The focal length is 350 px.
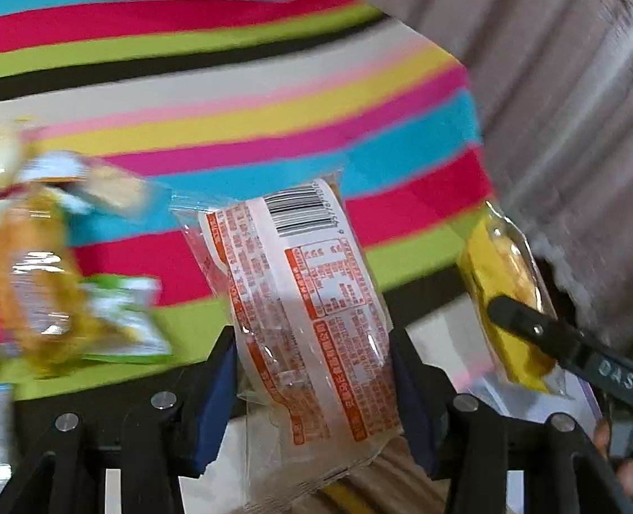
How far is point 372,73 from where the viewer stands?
381 mm

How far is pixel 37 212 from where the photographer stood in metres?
0.15

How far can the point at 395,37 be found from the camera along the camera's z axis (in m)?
0.38

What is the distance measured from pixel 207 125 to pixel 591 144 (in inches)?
67.10

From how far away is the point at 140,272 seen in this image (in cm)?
21.4

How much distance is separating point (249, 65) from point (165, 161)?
19.0cm

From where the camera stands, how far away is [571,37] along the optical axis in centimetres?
54.2

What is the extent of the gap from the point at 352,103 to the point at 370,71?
0.06 meters

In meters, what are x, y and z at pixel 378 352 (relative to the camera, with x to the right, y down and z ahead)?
(0.021, 0.033, 0.113)

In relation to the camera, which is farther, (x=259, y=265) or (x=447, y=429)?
(x=259, y=265)

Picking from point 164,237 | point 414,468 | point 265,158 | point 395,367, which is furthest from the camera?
point 265,158

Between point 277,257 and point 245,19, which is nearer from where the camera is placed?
point 277,257

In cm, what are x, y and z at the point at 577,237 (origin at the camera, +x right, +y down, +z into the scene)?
(132.5, -8.4, 137.0)

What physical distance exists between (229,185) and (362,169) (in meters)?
0.15

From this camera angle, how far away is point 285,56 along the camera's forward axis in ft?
1.28

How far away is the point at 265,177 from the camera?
0.31 metres

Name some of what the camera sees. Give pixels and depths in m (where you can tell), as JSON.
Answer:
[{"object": "orange-printed clear packet", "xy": [305, 307]}, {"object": "striped cloth", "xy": [207, 84], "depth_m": 0.349}]

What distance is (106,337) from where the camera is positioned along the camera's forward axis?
6.21 inches
